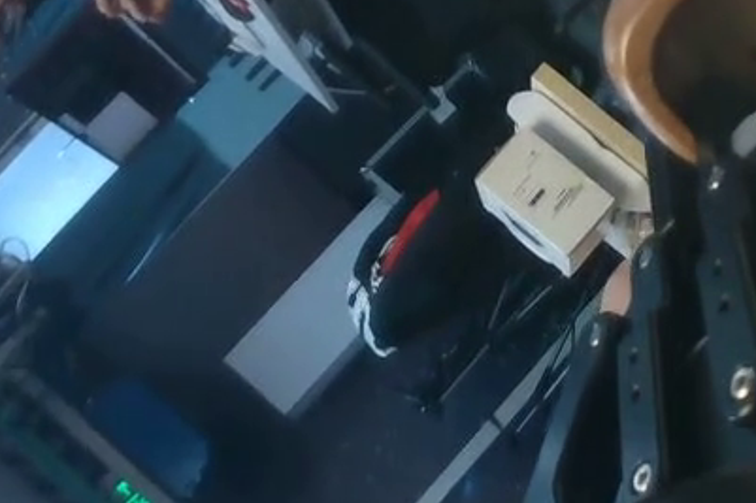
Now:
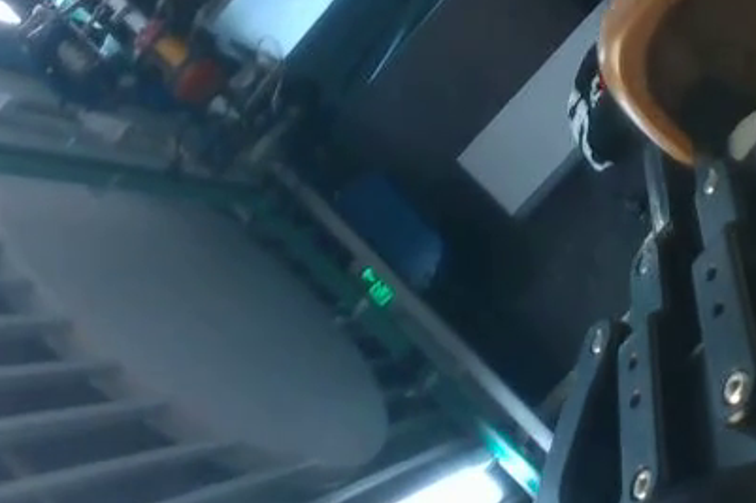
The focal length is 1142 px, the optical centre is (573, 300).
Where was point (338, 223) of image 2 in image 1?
[89, 432]
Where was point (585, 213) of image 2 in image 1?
[363, 409]
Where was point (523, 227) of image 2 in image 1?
[296, 426]
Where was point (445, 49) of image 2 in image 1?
[211, 247]
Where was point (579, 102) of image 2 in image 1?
[359, 289]
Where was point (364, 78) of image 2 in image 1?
[121, 278]
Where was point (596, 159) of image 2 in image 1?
[379, 345]
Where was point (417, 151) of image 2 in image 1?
[180, 352]
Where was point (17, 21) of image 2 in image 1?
out of view
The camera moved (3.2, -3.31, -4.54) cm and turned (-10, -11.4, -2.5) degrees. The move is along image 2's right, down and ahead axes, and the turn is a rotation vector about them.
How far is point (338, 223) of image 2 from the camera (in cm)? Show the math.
In image 1: (89, 432)
Lens distortion: small
With the camera's turn undone = (89, 432) rotated by (10, 11.4, 2.5) degrees = (340, 214)
Parallax in y = 214 - 223 = -9 px, too small to triangulate
Estimated depth ≈ 459.4 cm
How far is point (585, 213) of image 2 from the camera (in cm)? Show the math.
In image 1: (363, 409)
Lens distortion: small
With the camera's turn undone = (363, 409) rotated by (10, 11.4, 2.5) degrees = (593, 204)
Parallax in y = 204 - 213 = -9 px, too small to triangulate
Estimated depth ≈ 469.8 cm
